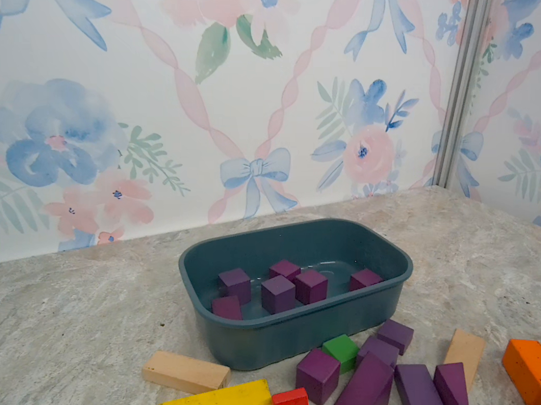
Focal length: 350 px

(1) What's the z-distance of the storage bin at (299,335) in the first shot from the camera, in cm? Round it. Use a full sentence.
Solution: The picture puts the storage bin at (299,335) in the first shot at a depth of 32 centimetres.
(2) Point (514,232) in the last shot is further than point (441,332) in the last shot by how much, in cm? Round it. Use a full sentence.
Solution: The front-to-back separation from point (441,332) in the last shot back to point (514,232) in the last shot is 24 centimetres.
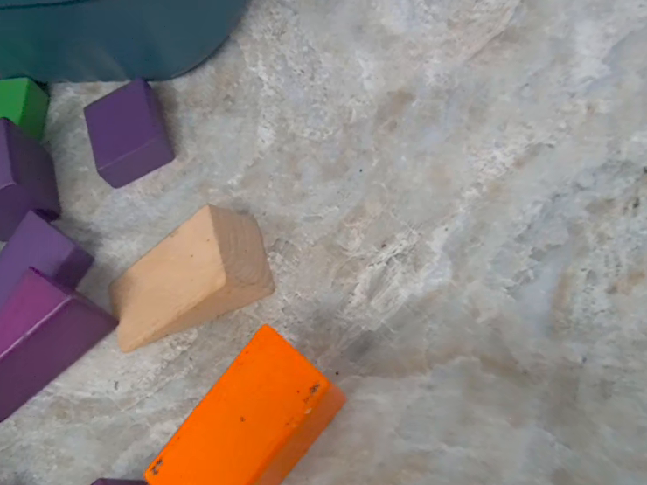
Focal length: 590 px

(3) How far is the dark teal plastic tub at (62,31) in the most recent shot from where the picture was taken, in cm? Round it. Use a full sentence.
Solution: The depth of the dark teal plastic tub at (62,31) in the most recent shot is 24 centimetres.
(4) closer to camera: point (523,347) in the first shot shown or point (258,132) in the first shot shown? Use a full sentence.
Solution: Of point (523,347) in the first shot shown and point (258,132) in the first shot shown, the camera is closer to point (523,347) in the first shot shown.
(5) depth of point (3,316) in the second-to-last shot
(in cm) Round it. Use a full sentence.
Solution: Point (3,316) in the second-to-last shot sits 40 centimetres from the camera.
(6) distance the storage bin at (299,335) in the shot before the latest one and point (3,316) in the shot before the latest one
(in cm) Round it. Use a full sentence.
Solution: distance from the storage bin at (299,335) in the shot before the latest one to point (3,316) in the shot before the latest one is roughly 33 centimetres
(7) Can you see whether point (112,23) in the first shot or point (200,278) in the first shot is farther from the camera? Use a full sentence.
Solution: Out of point (112,23) in the first shot and point (200,278) in the first shot, the one further from the camera is point (112,23) in the first shot.
